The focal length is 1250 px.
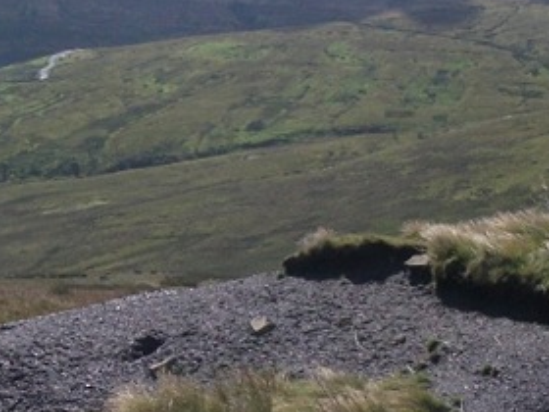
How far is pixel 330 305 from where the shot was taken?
16705mm

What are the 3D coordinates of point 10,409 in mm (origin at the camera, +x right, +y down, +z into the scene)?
(-3008, 2332, 14770)

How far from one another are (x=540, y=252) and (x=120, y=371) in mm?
5289

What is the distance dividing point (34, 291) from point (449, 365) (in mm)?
23653

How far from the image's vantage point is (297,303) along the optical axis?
56.2ft

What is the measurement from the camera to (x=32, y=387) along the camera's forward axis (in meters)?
15.2

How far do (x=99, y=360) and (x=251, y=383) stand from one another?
3813mm

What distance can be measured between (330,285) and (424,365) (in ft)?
14.4

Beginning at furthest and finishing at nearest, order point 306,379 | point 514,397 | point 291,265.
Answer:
point 291,265 → point 306,379 → point 514,397

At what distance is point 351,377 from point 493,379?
1.57 m

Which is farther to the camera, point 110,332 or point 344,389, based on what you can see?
point 110,332

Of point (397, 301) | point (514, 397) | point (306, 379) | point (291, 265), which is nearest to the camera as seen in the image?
point (514, 397)

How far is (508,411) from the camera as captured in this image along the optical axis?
36.9ft

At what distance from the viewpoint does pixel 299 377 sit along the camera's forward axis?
13953mm

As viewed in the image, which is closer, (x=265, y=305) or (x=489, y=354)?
(x=489, y=354)

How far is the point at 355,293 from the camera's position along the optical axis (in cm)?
1701

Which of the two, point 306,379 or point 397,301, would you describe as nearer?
point 306,379

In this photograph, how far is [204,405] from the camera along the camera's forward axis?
39.8 ft

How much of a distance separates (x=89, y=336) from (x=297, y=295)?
287cm

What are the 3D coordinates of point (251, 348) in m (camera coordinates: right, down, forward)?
(-0.27, 1.76, 15.56)

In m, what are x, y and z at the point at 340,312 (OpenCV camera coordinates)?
(0.85, 1.39, 16.22)

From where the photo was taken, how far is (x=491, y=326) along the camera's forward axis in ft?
46.1

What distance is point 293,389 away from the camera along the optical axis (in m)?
12.9
